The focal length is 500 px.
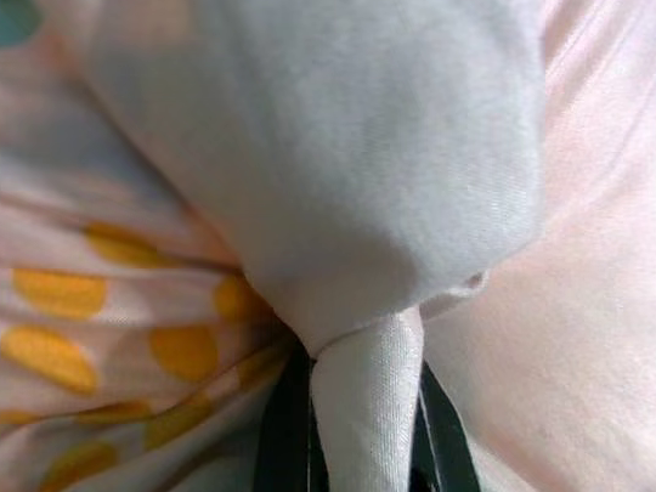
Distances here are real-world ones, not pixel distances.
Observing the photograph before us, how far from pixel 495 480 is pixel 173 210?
79mm

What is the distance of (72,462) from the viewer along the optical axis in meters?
0.085

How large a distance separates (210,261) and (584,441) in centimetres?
8.1

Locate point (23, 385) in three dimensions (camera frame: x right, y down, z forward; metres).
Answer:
(-0.054, 0.025, 0.086)

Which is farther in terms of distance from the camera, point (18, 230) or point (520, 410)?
point (520, 410)

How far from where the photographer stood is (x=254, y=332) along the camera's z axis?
0.293 feet

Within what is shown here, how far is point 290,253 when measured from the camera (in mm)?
77

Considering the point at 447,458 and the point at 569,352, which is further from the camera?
the point at 569,352

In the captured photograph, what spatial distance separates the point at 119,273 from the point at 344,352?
40 mm

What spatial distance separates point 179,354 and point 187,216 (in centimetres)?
2.6

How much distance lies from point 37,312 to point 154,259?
22 millimetres

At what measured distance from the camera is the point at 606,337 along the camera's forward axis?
0.342 feet

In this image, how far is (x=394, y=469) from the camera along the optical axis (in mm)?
70

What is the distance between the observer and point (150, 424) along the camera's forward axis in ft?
0.288

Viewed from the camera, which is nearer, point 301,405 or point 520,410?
point 301,405

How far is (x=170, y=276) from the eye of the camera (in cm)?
8.5

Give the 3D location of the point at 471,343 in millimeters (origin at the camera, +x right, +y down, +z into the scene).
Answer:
(29, 20, 101)

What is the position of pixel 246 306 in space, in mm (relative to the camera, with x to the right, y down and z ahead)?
(-15, 11, 88)

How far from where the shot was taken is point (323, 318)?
7.8cm

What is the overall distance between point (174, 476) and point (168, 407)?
13 millimetres

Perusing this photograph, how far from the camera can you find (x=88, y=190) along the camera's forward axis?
0.076m
